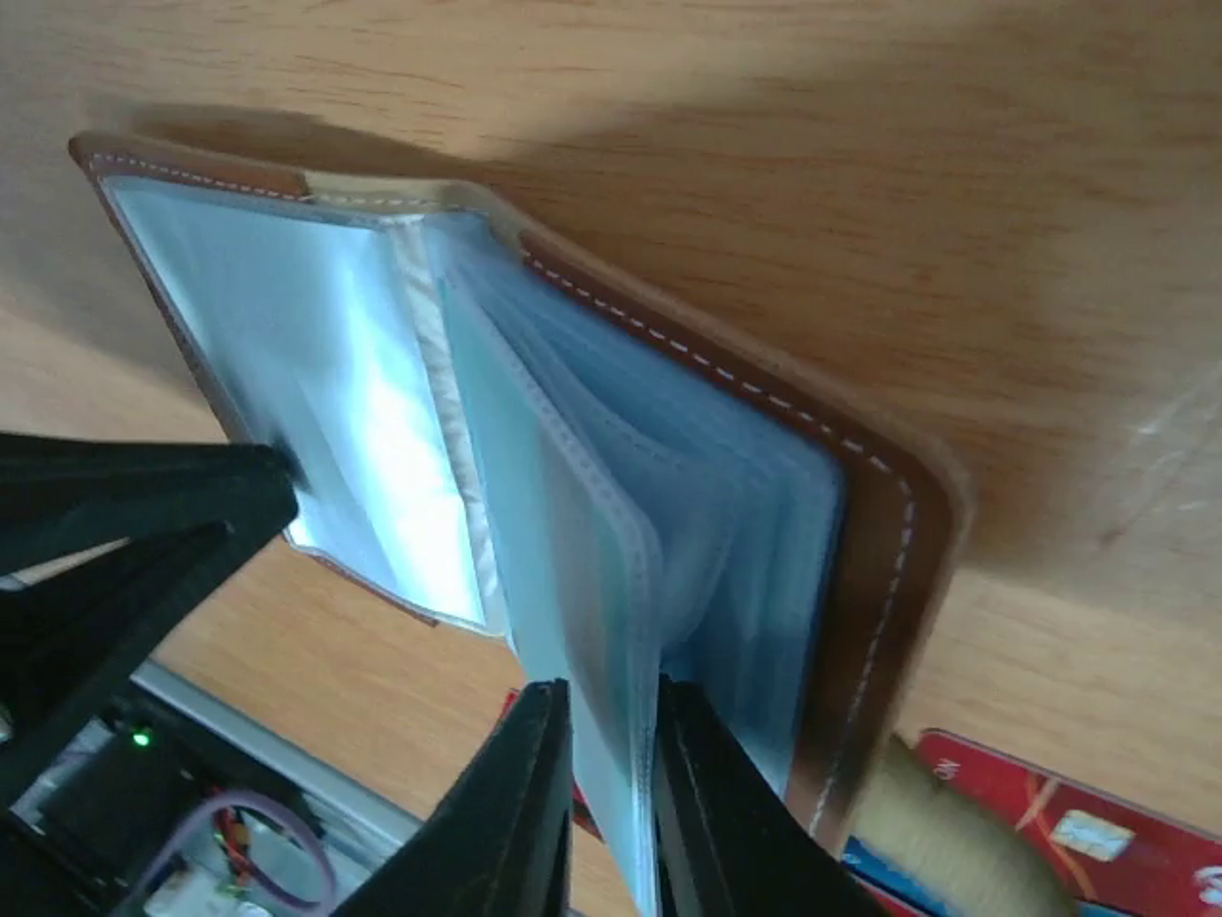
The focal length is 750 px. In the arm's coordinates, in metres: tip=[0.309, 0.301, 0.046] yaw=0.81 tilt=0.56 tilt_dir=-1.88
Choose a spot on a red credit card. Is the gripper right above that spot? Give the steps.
Red credit card: at (1131, 860)
Where the gripper would land: (610, 719)
Gap right in the picture ≈ 0.073 m
Gap up in the picture ≈ -0.039 m
Picture right, in the arm's axes = (cos(yaw), sin(yaw)) = (cos(0.81), sin(0.81)) = (0.689, 0.724)
Picture up, in the arm's axes = (-sin(yaw), cos(yaw)) = (-0.724, 0.689)
Move = gap right · picture right + gap up · picture up = 0.073 · (0.689, 0.724) + (-0.039) · (-0.724, 0.689) = (0.079, 0.026) m
New position = tip + move = (0.309, 0.301) + (0.079, 0.026) = (0.388, 0.327) m
Length of the move = √(0.079² + 0.026²) = 0.083 m
Lined up (within 0.02 m)? 0.083 ≥ 0.02, so no
